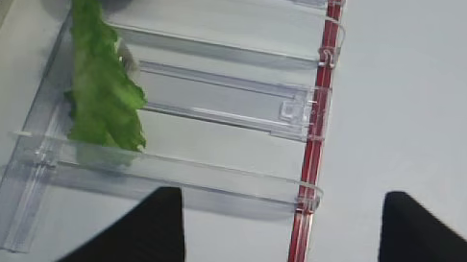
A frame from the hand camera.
The remaining forward travel before the fingers are even with the red strip is 14.4cm.
For a straight-on approach to the red strip, shift the end effector 1.0cm to the right and 10.3cm down.
